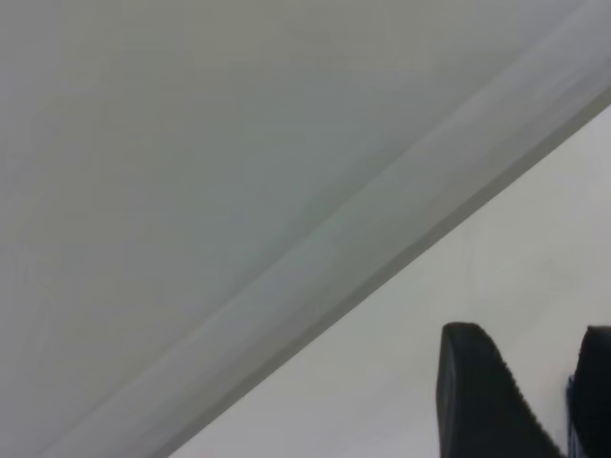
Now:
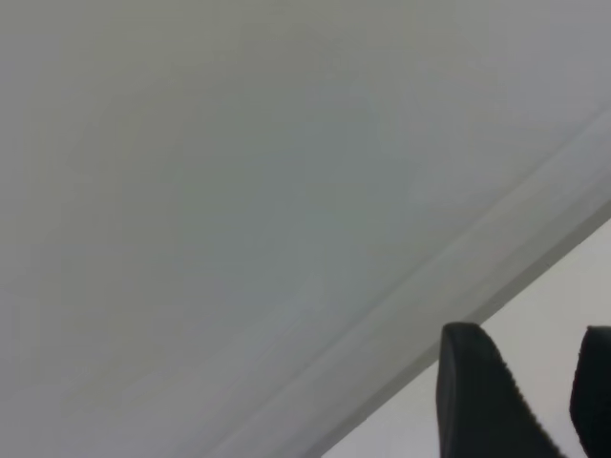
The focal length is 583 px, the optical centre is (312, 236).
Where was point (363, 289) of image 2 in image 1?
[311, 194]
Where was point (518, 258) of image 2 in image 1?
[489, 162]
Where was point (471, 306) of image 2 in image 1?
[433, 216]
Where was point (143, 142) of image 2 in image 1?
out of view
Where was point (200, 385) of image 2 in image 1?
[115, 301]
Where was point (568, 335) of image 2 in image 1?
[540, 247]
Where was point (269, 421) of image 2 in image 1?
[202, 342]
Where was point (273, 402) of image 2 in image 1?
[207, 321]
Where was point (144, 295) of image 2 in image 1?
[28, 189]
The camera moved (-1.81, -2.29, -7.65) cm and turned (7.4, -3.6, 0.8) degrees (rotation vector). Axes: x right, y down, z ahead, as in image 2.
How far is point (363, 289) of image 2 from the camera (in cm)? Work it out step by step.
Match in image 1: (311, 194)
Lens distortion: small
Corrected for the turn = (311, 194) rotated by (-7.4, 3.6, -0.8) degrees = (348, 269)
Shift in y = 269 - 289 = -20 px
Pixels from centre = 269 - 236 = 33 px
Depth = (focal length * move down - pixels from centre * move ahead) / shift = (583 * (-2.29) - 33 * (-7.65)) / (-20) = (-1335.07 - (-252.45)) / (-20) = -1082.62 / (-20) = 54.1 cm
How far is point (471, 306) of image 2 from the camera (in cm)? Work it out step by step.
Match in image 1: (433, 216)
Lens distortion: small
Corrected for the turn = (433, 216) rotated by (-7.4, 3.6, -0.8) degrees = (473, 290)
Shift in y = 290 - 306 = -16 px
Pixels from centre = 290 - 236 = 54 px
Depth = (focal length * move down - pixels from centre * move ahead) / shift = (583 * (-2.29) - 54 * (-7.65)) / (-16) = (-1335.07 - (-413.1)) / (-16) = -921.97 / (-16) = 57.6 cm
